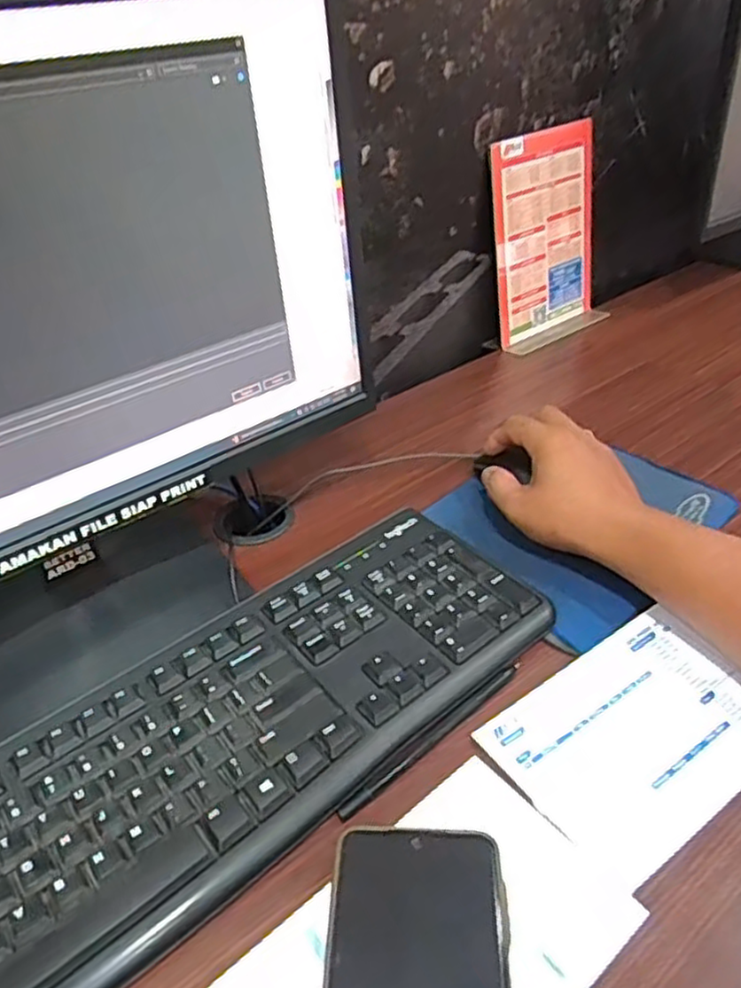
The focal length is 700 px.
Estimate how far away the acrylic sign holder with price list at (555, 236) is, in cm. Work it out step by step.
Endpoints: (539, 130), (557, 341)
True size: about 23.3 cm
Size in pixels = sqrt((557 - 539)^2 + (341 - 130)^2) = 212 px
Distance from the camera = focal length * true size / size in pixels = 700 * 23.3 / 212 = 76.9 cm
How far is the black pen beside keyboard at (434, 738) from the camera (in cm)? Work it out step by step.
Endpoints: (338, 815), (515, 664)
True size: about 13.3 cm
Size in pixels = sqrt((515 - 338)^2 + (815 - 664)^2) = 233 px
Distance from the camera = focal length * true size / size in pixels = 700 * 13.3 / 233 = 40.0 cm
